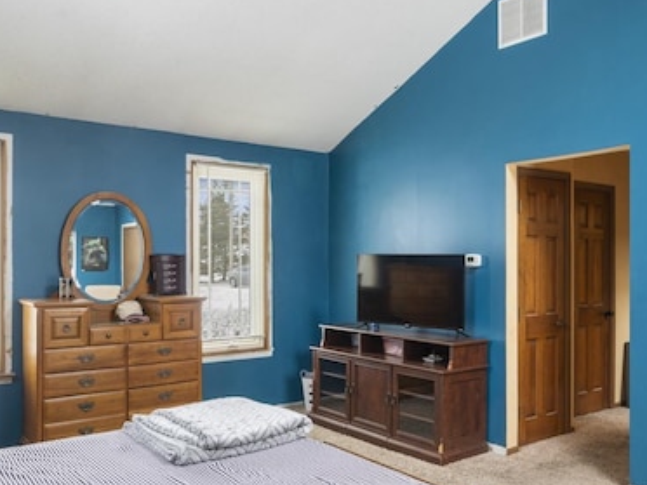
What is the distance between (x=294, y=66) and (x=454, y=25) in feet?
4.00

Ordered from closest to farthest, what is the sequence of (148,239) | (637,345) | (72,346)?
1. (637,345)
2. (72,346)
3. (148,239)

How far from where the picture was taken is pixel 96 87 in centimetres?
452

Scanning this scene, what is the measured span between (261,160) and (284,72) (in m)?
1.07

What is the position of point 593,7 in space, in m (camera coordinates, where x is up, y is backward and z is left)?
(1.44, -3.94, -1.66)

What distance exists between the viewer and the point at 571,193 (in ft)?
16.3

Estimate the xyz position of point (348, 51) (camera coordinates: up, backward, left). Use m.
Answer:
(1.41, -4.78, -0.19)

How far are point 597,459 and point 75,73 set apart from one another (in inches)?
171

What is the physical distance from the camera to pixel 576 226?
17.8 ft

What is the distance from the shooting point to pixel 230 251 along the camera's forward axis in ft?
18.3

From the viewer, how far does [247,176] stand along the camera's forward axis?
5.69 m

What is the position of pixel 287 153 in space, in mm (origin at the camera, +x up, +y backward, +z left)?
(806, -5877, 322)

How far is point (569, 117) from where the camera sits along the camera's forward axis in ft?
13.3

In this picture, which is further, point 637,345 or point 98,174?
point 98,174

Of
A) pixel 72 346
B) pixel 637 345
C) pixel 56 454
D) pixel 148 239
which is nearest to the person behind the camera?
pixel 56 454

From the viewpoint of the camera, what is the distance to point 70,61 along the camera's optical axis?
4.22m

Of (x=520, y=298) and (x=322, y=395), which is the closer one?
(x=520, y=298)

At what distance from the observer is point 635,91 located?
12.1 ft

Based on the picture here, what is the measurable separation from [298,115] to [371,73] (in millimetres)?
719

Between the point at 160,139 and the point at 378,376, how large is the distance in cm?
255

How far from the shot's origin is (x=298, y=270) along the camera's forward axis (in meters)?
5.91

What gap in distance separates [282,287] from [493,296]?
2044 millimetres
